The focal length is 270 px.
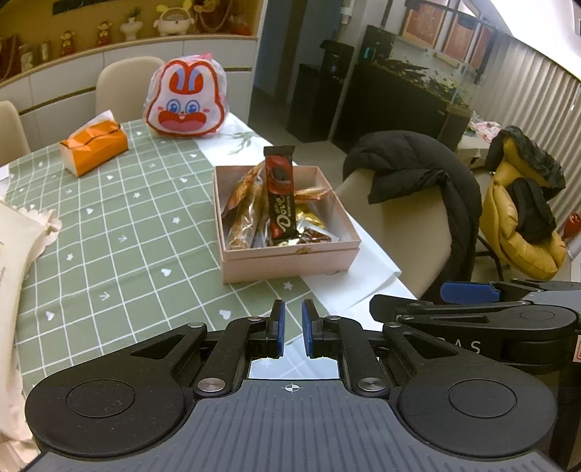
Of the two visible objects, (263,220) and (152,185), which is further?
(152,185)

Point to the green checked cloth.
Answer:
(109, 225)

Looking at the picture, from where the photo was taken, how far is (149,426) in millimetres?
40

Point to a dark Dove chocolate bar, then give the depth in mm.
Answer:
(280, 196), 389 mm

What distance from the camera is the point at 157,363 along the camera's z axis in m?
0.064

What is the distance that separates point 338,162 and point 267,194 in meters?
2.066

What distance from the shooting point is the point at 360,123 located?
2258 millimetres

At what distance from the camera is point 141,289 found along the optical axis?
0.329 m

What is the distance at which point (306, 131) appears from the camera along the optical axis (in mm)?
2438

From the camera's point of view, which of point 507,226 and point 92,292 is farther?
point 507,226

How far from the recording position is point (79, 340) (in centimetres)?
25.1

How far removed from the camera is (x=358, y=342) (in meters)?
0.082

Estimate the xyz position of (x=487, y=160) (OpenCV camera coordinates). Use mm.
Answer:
(1592, -615, 1709)

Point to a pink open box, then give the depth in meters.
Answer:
(290, 256), 0.359 meters

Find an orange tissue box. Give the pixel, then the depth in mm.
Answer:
(93, 147), 457 mm

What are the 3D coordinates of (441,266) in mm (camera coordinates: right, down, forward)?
(397, 79, 633)

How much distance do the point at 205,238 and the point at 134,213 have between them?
147 mm

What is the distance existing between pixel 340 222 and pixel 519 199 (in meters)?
1.723

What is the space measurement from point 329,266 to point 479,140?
3.943m

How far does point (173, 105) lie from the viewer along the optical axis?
1.823 ft

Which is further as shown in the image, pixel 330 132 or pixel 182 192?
pixel 330 132
